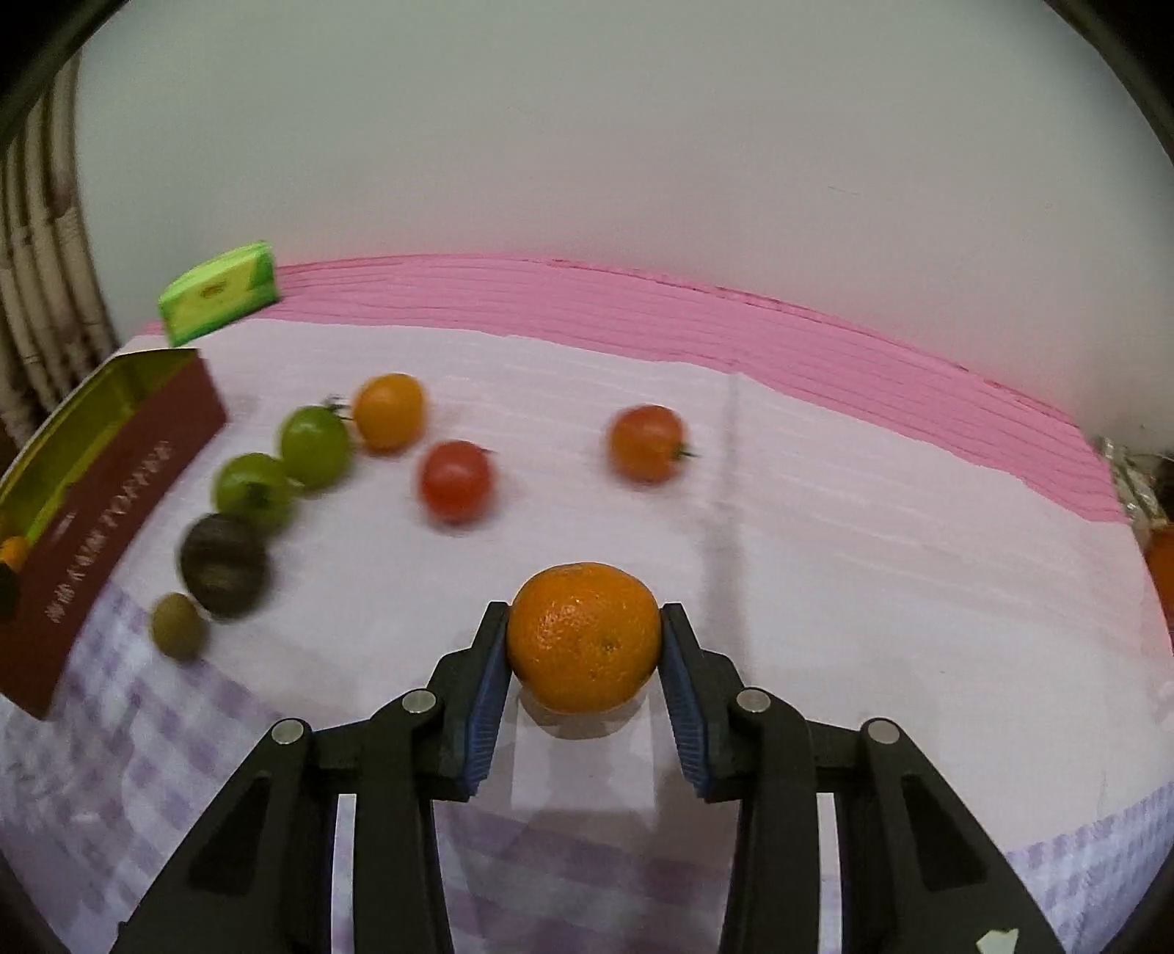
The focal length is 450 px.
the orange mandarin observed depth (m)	0.097
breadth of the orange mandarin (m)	0.037
